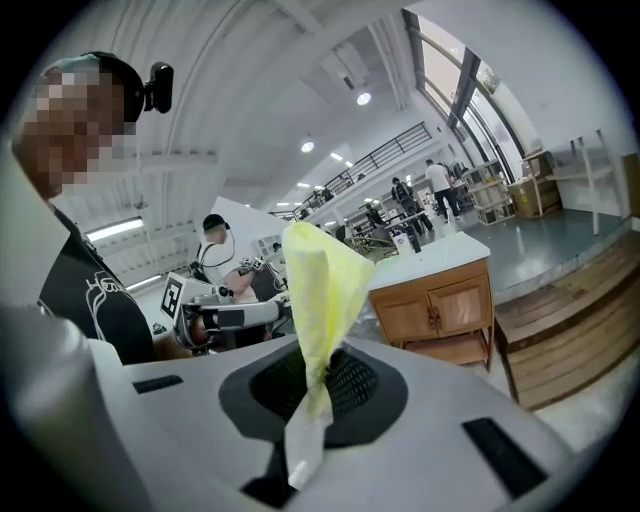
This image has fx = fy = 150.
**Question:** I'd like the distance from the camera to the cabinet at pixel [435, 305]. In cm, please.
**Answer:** 56.2 cm

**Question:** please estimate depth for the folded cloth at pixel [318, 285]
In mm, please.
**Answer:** 79 mm

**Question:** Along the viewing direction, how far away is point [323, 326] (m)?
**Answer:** 0.082 m

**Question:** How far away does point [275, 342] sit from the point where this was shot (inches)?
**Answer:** 3.3 in

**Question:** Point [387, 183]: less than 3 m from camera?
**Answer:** no

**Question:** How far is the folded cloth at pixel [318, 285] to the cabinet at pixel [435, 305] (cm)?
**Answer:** 74.2 cm

